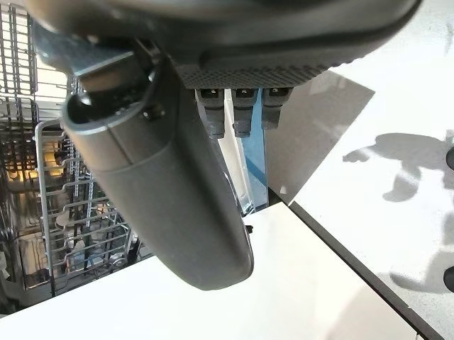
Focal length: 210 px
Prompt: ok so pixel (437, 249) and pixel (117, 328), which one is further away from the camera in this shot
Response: pixel (437, 249)

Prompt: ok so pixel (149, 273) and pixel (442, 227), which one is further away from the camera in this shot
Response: pixel (442, 227)

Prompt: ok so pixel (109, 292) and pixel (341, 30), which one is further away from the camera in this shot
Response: pixel (109, 292)

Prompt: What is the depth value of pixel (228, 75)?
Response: approximately 3 inches

